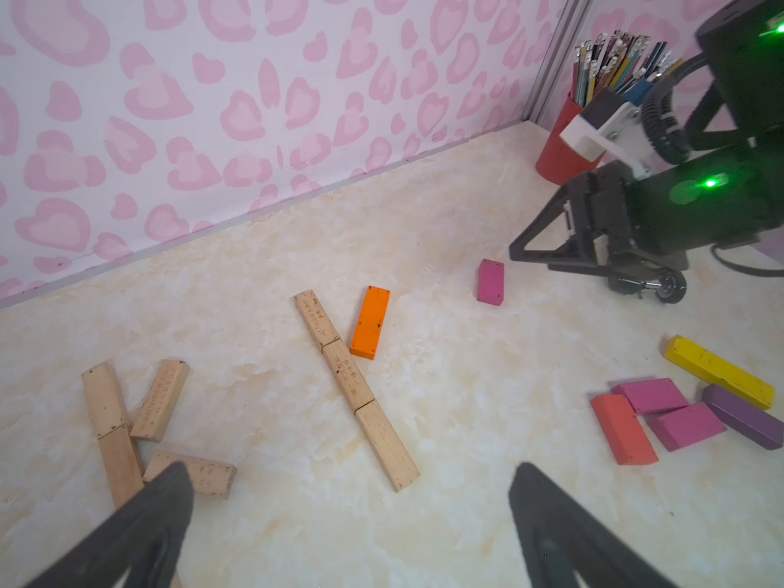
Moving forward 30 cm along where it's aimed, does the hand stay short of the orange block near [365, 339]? No
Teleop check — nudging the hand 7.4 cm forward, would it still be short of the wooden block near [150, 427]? Yes
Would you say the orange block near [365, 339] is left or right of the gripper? right
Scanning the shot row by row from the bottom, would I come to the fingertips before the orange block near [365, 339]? Yes
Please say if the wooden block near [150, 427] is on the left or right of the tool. left
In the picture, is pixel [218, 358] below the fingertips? No
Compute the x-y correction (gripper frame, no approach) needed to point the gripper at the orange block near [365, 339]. Right by 1.7 cm, down by 12.6 cm
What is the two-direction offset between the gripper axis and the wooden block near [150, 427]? Left by 19.1 cm, down by 16.2 cm
